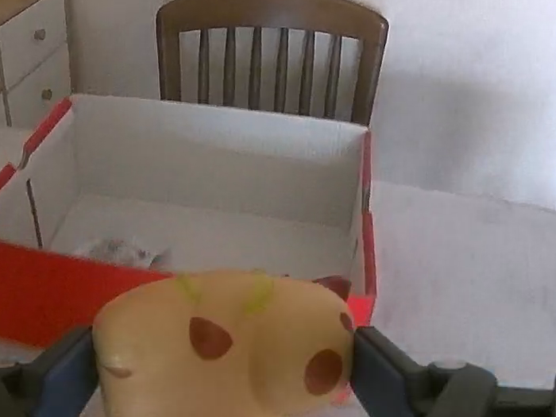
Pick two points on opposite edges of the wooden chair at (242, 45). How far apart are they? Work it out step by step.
Physical size ≈ 44.0 cm
Endpoints: (156, 35), (381, 63)
Size in pixels = √((381 − 156)² + (63 − 35)²) = 227 px
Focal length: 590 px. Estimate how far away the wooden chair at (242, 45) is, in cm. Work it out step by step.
Distance from the camera = focal length × physical size ÷ size in pixels = 590 × 44.0 ÷ 227 = 114.4 cm
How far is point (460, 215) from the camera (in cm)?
57.3
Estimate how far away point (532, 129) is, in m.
1.199
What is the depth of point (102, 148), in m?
0.551
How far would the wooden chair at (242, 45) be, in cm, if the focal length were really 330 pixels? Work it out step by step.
Distance from the camera = focal length × physical size ÷ size in pixels = 330 × 44.0 ÷ 227 = 64.0 cm
